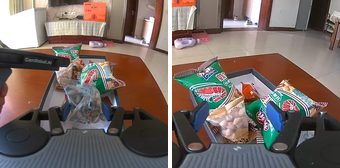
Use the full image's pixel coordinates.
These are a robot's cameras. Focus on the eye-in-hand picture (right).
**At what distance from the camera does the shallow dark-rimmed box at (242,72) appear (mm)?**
The depth of the shallow dark-rimmed box at (242,72) is 361 mm.

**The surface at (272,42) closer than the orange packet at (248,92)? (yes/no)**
No

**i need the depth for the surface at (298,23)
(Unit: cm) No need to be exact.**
From the viewpoint of this photo, the surface at (298,23) is 318 cm away.

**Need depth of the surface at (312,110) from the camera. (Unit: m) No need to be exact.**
Seen from the camera, the surface at (312,110) lies at a depth of 0.22 m.

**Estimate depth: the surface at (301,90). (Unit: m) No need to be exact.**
Along the camera's viewing axis, the surface at (301,90) is 0.41 m out.

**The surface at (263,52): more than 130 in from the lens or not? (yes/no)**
No

